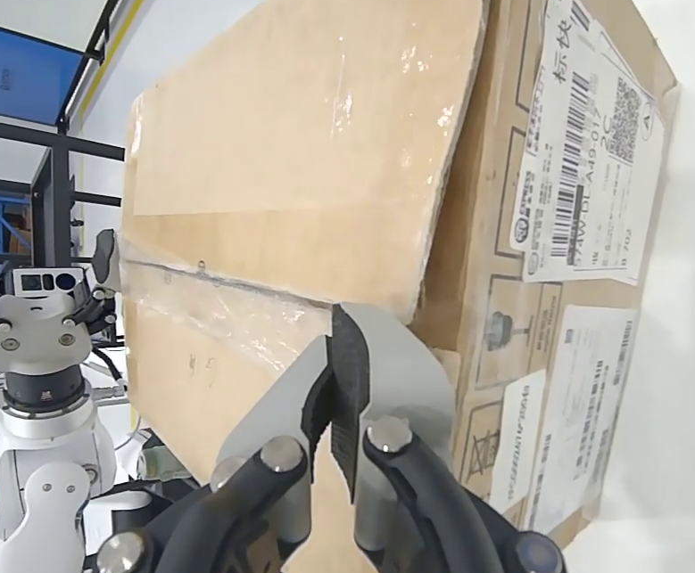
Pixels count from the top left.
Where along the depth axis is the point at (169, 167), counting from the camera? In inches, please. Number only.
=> 11.2
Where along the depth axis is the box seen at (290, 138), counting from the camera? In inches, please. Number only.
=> 7.4
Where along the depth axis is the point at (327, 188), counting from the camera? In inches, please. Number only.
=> 6.7
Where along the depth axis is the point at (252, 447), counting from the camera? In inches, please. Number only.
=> 3.3
